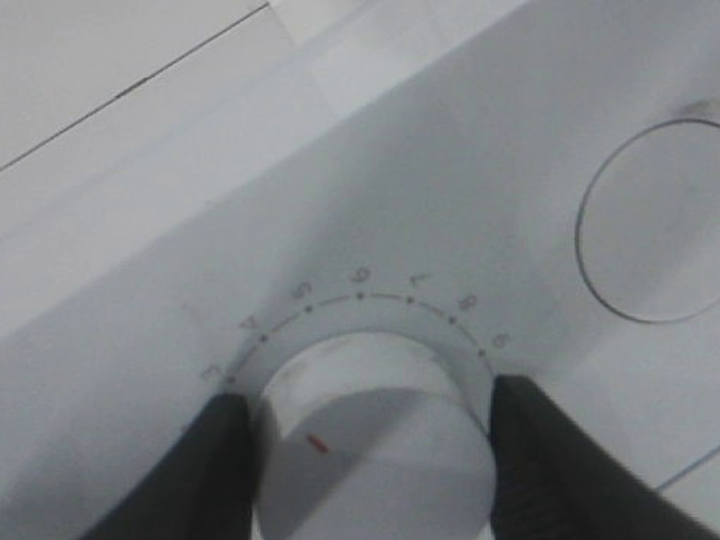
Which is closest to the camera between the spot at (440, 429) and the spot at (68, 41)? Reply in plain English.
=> That's the spot at (440, 429).
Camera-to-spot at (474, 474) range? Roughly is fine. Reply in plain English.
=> Maybe 12 centimeters.
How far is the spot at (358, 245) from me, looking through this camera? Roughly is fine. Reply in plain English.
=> I'd estimate 12 centimeters.
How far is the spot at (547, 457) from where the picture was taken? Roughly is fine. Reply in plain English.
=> Somewhere near 9 centimeters.
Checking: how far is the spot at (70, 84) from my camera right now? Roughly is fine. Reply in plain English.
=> The depth is 67 centimeters.
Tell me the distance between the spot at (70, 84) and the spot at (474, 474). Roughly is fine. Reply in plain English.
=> 65 centimeters
